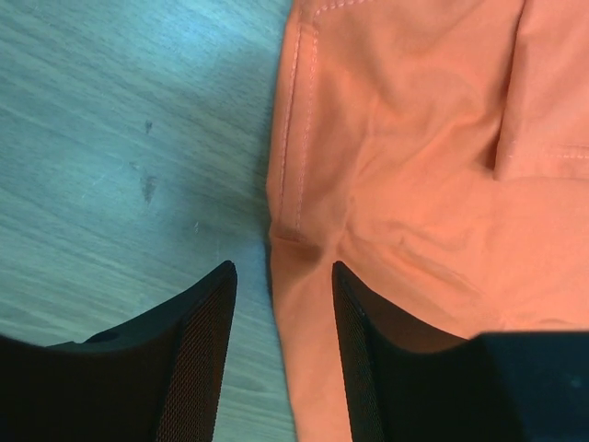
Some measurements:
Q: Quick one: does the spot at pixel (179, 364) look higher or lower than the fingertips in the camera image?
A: lower
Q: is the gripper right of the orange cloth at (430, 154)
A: no
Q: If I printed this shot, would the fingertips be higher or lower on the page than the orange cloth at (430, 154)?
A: lower
